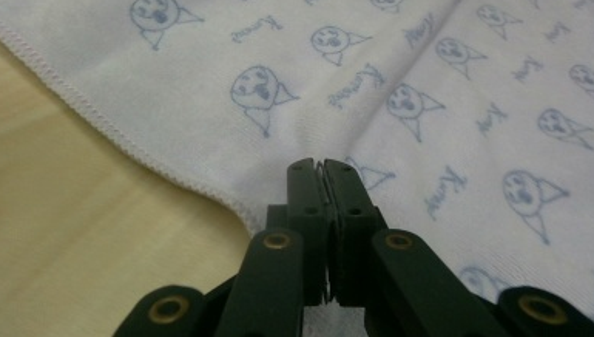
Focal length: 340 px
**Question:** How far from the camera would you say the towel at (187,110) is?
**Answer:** 112 mm

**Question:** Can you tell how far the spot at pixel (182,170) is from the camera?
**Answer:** 96 mm

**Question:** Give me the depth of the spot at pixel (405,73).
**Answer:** 164 mm

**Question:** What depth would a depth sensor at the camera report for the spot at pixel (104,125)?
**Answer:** 94 mm

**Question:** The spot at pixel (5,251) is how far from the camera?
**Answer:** 90 mm

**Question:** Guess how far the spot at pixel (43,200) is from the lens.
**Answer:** 99 mm

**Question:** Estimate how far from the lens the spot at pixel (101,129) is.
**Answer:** 93 mm

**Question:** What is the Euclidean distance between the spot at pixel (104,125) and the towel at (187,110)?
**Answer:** 27 mm

